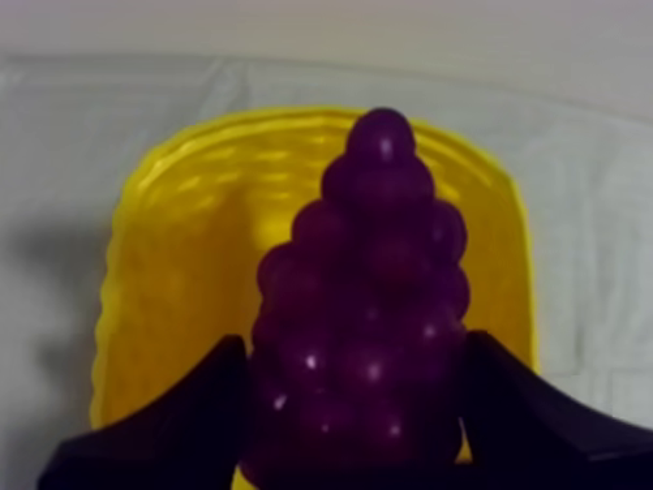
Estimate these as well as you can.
Report the depth value at the yellow basket at (171, 267). (Unit: centimeters)
26.3
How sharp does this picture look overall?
Soft and a bit blurry
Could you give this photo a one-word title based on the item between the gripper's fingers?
Grapes
Please tell me the depth of point (18, 252) as seen from the camera. (Unit: centimeters)
32.8
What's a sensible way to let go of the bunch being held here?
Lower it gently into the container below before opening the fingers.
